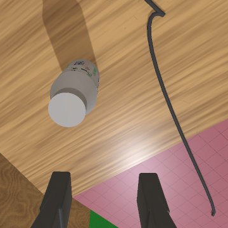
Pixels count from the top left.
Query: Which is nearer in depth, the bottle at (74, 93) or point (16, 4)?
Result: The bottle at (74, 93)
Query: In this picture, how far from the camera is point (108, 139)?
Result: 29.9 centimetres
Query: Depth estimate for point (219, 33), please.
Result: 24.5 centimetres
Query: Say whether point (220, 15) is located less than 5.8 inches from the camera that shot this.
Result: No
